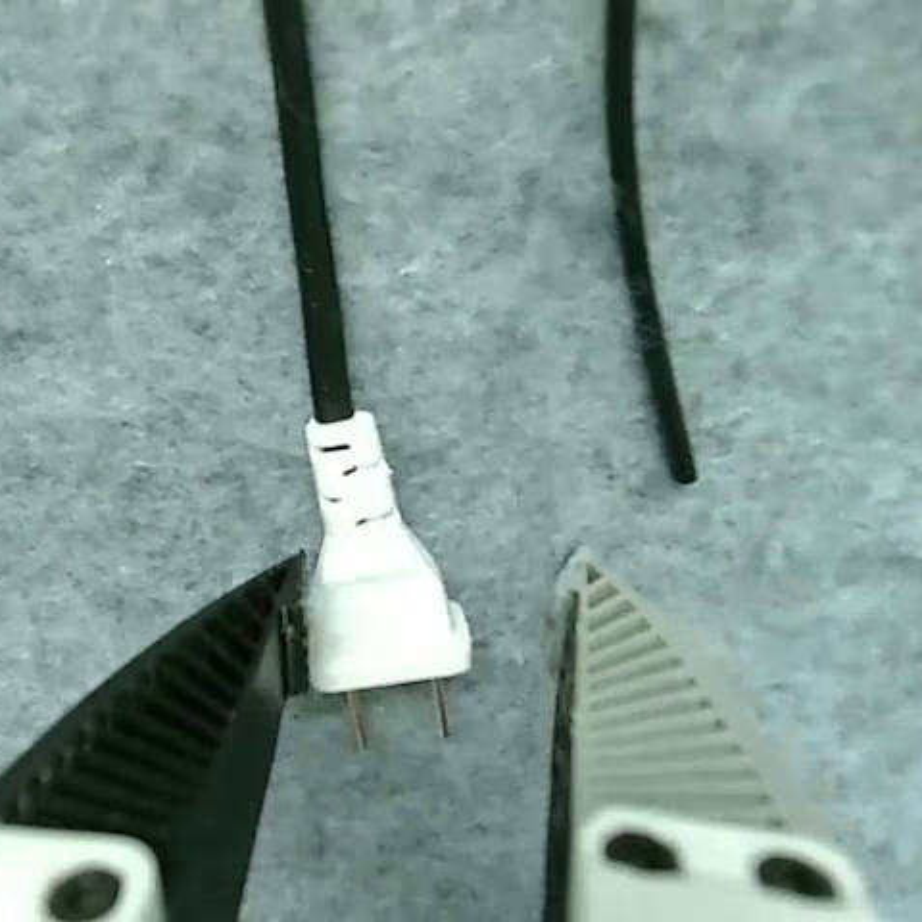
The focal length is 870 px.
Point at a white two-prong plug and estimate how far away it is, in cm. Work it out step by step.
Position in the image: (383, 619)
Edges: (373, 418), (392, 684)
Size in the image = sqrt((392 - 373)^2 + (684 - 418)^2) = 267 px
Actual size: about 3.9 cm
Distance = focal length * actual size / size in the image = 870 * 3.9 / 267 = 12.7 cm
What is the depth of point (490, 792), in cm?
14.9
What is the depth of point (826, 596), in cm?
13.4
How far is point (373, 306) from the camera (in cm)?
11.6
